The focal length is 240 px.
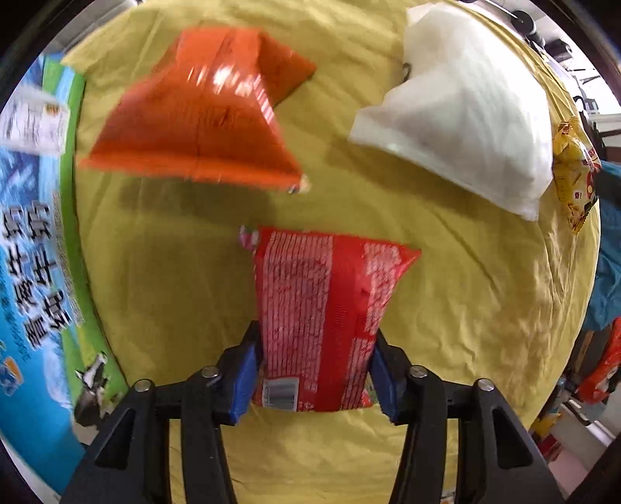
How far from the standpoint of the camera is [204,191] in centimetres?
9.9

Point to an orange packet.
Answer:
(206, 128)

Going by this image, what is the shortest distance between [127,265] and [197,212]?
0.055 m

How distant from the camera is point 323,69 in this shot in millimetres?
88

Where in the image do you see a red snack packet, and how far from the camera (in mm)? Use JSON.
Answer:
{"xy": [326, 310], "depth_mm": 89}

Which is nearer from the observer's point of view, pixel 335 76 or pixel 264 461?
pixel 335 76

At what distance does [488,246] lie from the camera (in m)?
0.116

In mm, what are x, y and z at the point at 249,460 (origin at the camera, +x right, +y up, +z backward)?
(-51, -162, -140)

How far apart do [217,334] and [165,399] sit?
0.188 feet

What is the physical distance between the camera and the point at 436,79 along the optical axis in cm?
6.4

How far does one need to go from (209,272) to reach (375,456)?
0.197 m

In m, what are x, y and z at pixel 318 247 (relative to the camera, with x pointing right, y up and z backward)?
(0.002, 0.006, -0.087)

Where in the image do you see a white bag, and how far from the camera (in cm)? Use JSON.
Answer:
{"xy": [462, 105], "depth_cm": 6.3}

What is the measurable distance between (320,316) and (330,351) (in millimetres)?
16

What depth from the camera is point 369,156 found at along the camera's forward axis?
0.101 meters

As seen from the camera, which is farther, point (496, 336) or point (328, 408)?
point (496, 336)

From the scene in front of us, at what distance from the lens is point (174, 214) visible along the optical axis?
0.100 metres

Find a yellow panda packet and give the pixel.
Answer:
(575,175)

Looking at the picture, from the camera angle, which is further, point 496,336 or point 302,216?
point 496,336

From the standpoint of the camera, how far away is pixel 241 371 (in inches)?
3.01

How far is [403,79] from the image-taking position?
0.301ft
